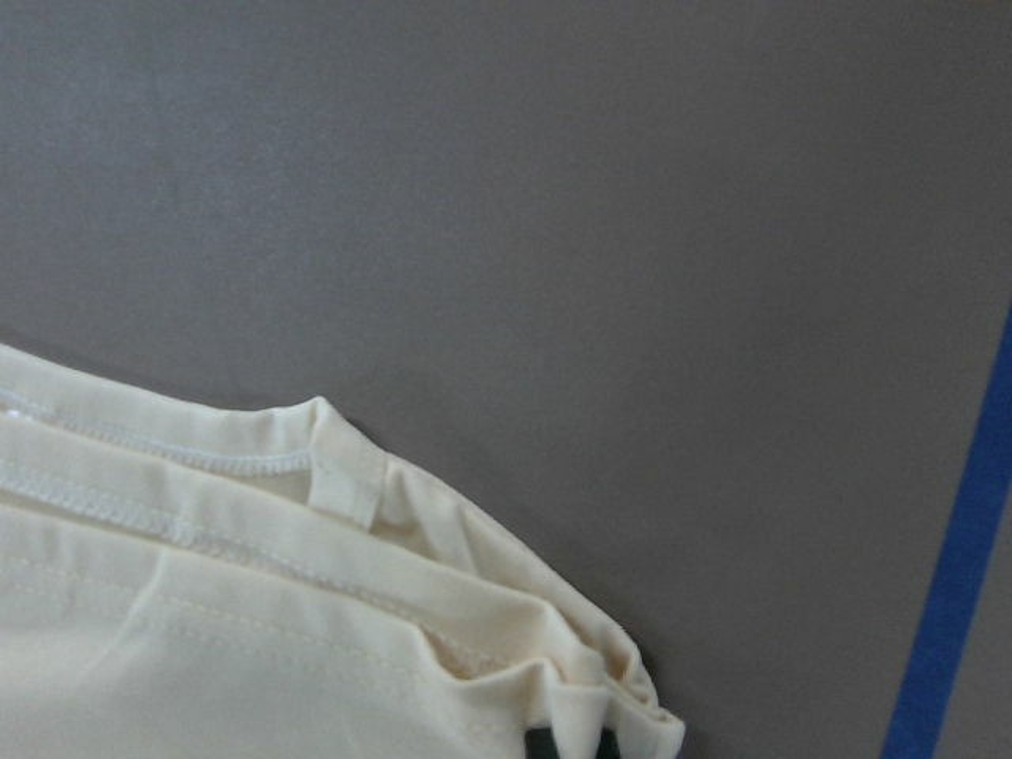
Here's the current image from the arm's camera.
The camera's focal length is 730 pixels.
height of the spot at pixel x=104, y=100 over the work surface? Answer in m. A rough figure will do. 0.00
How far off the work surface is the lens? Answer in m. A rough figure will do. 0.18
